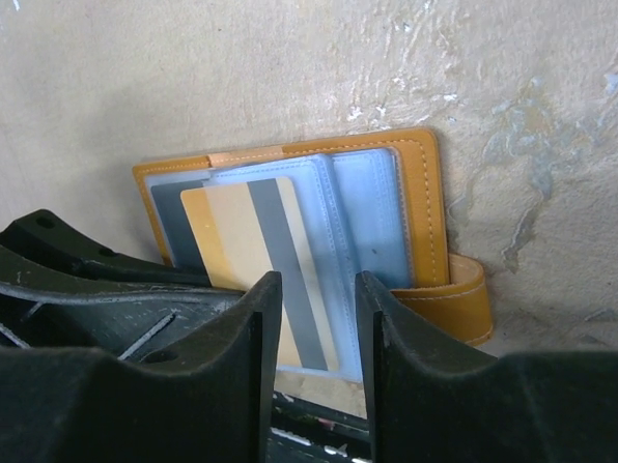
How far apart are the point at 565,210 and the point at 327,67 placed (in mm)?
85

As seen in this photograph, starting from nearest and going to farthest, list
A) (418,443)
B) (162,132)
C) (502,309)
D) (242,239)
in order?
(418,443), (502,309), (242,239), (162,132)

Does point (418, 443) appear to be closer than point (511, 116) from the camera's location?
Yes

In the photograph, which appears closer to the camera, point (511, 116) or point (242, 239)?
point (511, 116)

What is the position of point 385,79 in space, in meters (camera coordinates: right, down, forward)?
(0.024, -0.047, 0.125)

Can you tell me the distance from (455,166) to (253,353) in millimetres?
83

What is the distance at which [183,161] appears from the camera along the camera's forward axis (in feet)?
0.617

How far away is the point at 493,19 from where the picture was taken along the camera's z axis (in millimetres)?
103

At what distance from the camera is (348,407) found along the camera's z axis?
0.193 metres

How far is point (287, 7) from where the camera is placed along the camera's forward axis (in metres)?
0.136

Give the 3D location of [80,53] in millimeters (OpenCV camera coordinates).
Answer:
(-119, -92, 214)

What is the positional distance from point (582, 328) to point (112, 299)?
0.557 ft

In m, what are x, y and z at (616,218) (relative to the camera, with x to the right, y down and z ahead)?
(0.080, -0.004, 0.102)

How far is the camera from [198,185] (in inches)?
6.87

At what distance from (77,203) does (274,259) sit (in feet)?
0.619

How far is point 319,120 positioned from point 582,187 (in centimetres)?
8.4

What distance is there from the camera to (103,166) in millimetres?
242

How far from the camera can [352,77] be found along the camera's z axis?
0.131 meters

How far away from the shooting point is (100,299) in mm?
167

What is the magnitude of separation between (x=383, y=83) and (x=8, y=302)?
0.170 metres

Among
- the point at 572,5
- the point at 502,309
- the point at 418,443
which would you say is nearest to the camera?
the point at 418,443

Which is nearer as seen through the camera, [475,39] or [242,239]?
[475,39]

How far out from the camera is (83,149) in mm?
247
